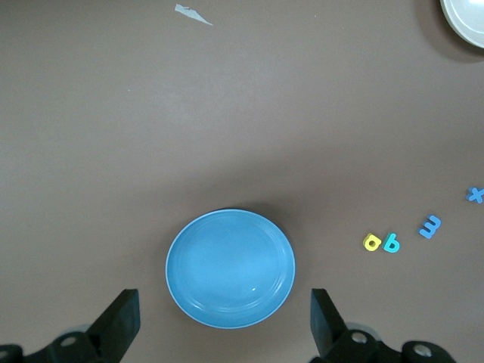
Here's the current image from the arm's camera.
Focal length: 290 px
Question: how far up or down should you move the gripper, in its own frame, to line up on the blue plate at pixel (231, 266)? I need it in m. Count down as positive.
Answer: 0.094

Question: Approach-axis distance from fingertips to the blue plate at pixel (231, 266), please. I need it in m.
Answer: 0.295

